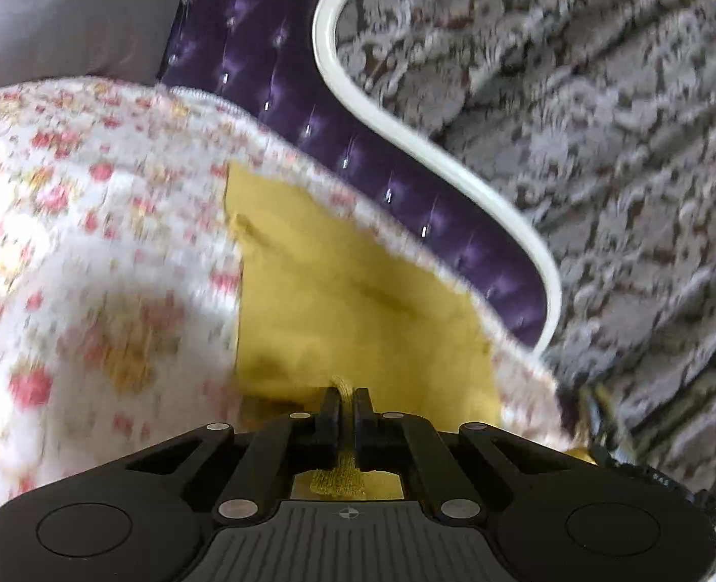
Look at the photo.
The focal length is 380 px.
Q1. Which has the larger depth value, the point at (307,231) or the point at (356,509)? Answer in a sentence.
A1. Looking at the point at (307,231) and the point at (356,509), the one further back is the point at (307,231).

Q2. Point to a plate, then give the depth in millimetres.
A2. I'd need a view that shows the plate, and this one doesn't.

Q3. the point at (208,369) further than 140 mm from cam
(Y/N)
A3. Y

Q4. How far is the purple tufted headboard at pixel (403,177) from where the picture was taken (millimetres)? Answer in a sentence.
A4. Measured from the camera, the purple tufted headboard at pixel (403,177) is 632 mm away.

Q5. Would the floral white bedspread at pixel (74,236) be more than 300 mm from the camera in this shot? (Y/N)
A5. N

